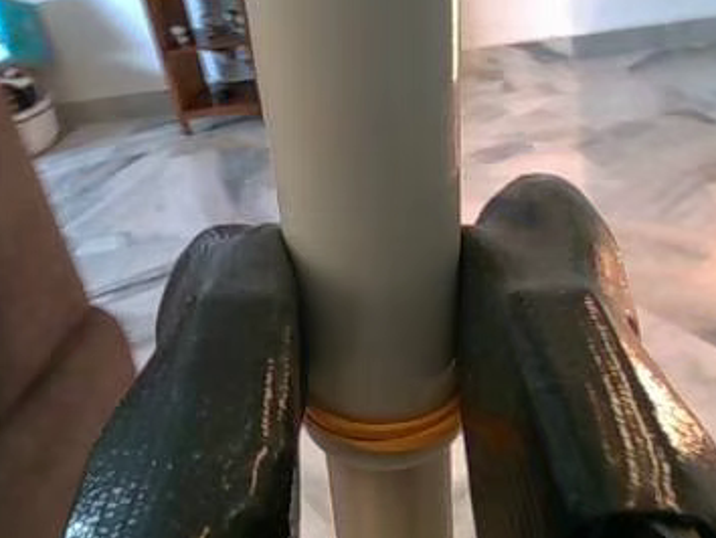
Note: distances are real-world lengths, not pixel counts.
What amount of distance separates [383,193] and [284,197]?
0.038ft

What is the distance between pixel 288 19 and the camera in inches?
2.87

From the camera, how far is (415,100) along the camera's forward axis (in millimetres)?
78

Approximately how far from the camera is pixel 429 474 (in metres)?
0.111

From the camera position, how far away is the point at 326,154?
8.0cm

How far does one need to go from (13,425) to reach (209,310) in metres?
0.768

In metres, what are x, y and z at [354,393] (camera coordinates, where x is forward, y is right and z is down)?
(0.096, 0.000, 0.014)

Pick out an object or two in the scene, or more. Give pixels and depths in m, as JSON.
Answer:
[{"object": "broom", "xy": [340, 31], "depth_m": 0.072}]

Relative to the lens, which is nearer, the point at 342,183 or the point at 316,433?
the point at 342,183

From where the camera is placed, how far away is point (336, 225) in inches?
3.31

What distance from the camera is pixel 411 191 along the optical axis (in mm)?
83

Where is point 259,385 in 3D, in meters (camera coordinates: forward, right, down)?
(0.068, -0.008, 0.009)

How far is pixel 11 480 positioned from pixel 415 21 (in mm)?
783

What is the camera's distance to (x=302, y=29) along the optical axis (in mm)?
73

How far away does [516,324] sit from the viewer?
0.077 m

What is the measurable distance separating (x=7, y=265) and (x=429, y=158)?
29.97 inches

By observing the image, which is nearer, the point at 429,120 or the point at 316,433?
the point at 429,120
